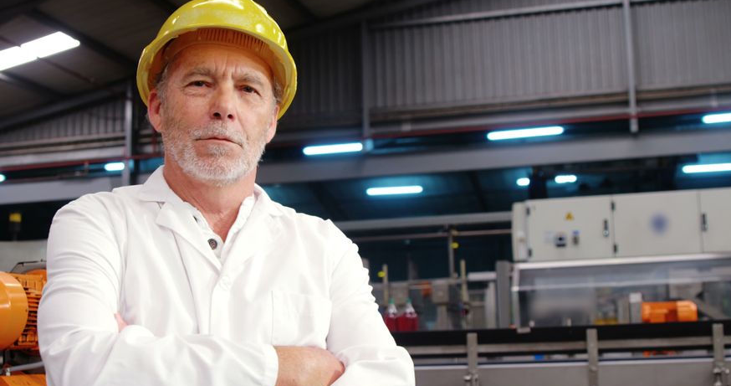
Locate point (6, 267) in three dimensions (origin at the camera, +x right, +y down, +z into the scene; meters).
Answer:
(-2.49, 0.52, 5.28)

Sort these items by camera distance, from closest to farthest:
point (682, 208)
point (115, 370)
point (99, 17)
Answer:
point (115, 370), point (682, 208), point (99, 17)

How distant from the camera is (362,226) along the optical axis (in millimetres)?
9012

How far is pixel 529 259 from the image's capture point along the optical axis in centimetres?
641

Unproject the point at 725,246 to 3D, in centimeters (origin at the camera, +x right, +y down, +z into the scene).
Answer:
(276, 41, 598)

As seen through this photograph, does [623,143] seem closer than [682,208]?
No

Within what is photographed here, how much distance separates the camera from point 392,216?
1164 cm

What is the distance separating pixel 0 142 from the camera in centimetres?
1046

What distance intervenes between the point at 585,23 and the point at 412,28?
2096 mm

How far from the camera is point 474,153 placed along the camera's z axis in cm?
905

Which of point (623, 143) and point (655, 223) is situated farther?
point (623, 143)

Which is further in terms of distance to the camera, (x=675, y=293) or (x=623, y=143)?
(x=623, y=143)

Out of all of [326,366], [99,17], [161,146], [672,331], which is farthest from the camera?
[161,146]

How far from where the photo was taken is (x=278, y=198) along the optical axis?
10869 millimetres

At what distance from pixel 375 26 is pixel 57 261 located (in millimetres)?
9098

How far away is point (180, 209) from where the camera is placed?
1251 mm

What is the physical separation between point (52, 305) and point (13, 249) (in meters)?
4.83

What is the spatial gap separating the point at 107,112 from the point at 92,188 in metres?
1.14

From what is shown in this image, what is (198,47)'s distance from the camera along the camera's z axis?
1289mm

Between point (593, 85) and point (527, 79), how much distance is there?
2.48 feet

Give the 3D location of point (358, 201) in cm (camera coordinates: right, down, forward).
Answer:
(-10, 12, 1097)

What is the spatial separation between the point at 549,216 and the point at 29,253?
397 centimetres

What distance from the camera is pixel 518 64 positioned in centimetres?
935
